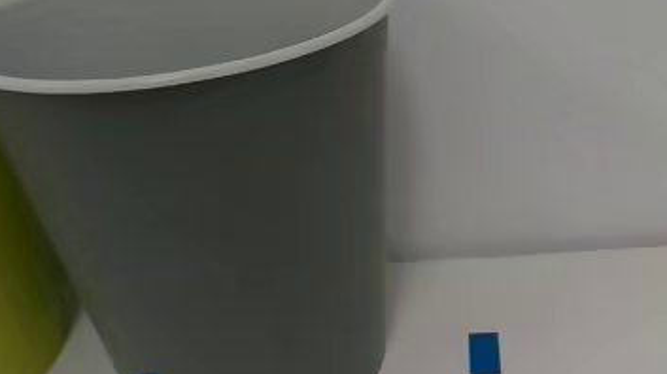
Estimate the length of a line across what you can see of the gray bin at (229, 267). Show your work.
Physical size ≈ 16.7 cm
Edges: (34, 204), (384, 204)
Size in pixels = 384 - 34 = 350 px
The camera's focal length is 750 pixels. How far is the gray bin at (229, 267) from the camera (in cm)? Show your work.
Depth = focal length * physical size / size in pixels = 750 * 16.7 / 350 = 35.8 cm
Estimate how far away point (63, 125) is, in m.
0.284
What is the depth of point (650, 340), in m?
0.466
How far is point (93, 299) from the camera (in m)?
0.359
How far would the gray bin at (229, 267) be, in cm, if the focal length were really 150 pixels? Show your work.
Depth = focal length * physical size / size in pixels = 150 * 16.7 / 350 = 7.2 cm
